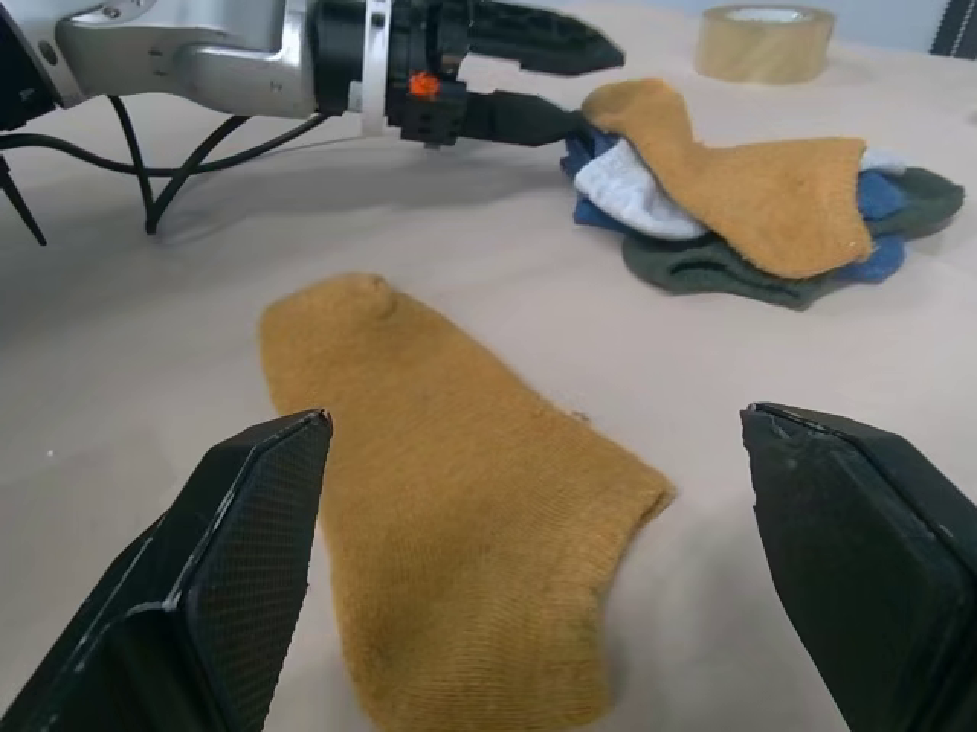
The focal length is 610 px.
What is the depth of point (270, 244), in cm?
29.6
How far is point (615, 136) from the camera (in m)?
0.283
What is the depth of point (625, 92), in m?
0.291
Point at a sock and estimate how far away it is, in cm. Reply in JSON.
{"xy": [480, 514], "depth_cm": 15.8}
